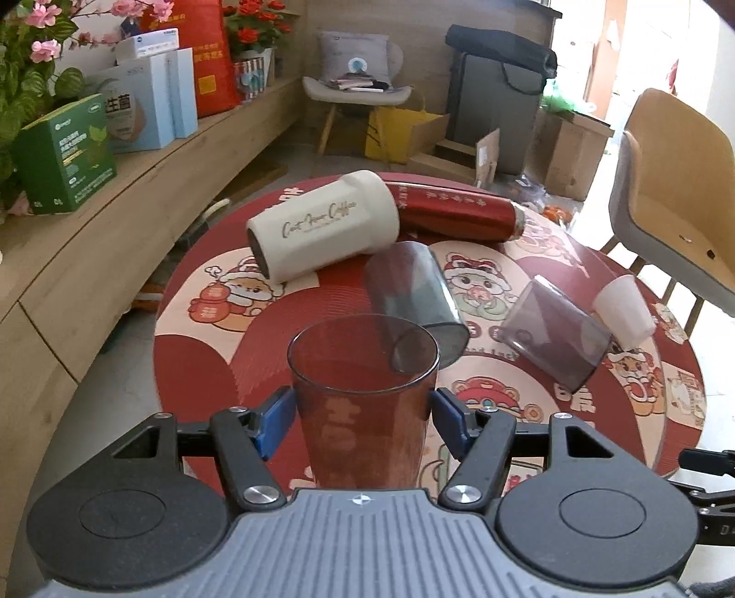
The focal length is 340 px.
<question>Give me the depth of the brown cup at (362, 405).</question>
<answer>Maybe 11.5 cm.</answer>
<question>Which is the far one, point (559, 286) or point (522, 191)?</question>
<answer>It would be point (522, 191).</answer>
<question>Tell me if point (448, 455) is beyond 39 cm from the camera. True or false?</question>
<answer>False</answer>
